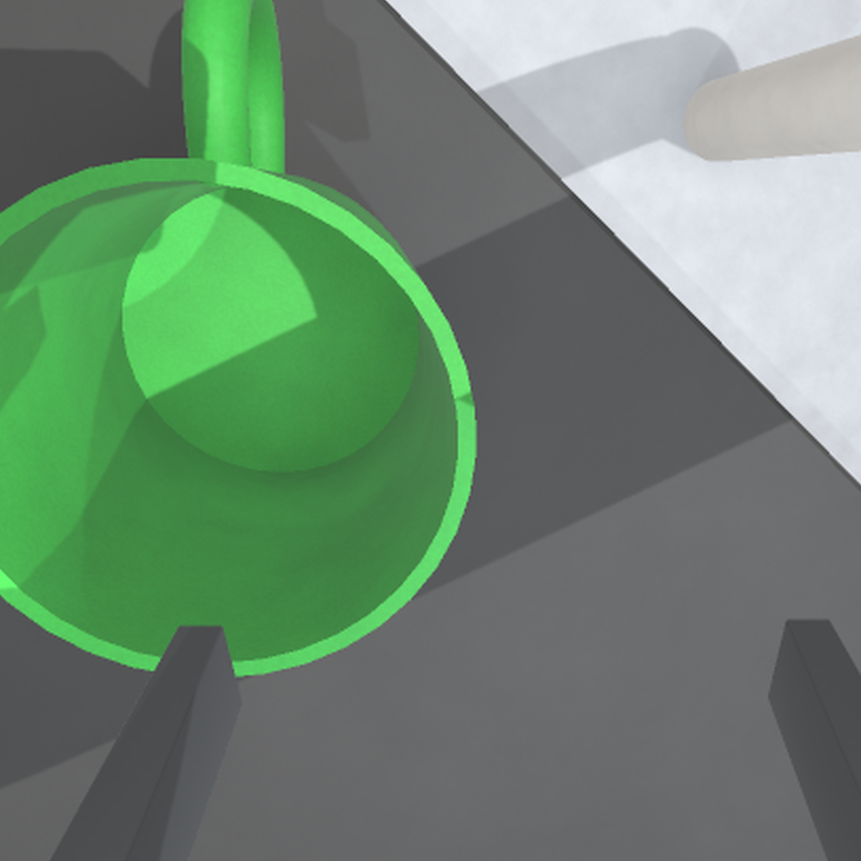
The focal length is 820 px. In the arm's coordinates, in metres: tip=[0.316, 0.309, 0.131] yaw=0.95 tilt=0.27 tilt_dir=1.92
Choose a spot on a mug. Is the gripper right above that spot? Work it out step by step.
Mug: at (197, 385)
Where the gripper would land: (426, 401)
Gap right in the picture: about -0.064 m
Gap up in the picture: about 0.008 m
Picture right, in the arm's axes = (cos(yaw), sin(yaw)) = (cos(0.95), sin(0.95)) = (0.582, 0.813)
Picture up, in the arm's axes = (-sin(yaw), cos(yaw)) = (-0.813, 0.582)
Move = gap right * picture right + gap up * picture up = -0.064 * (0.582, 0.813) + 0.008 * (-0.813, 0.582) = (-0.044, -0.047) m
Goal = tip + move = (0.316, 0.309) + (-0.044, -0.047) = (0.272, 0.262) m
Length of the move = sqrt((-0.044)^2 + (-0.047)^2) = 0.064 m
Lined up (within 0.02 m)? 0.064 >= 0.02, so no
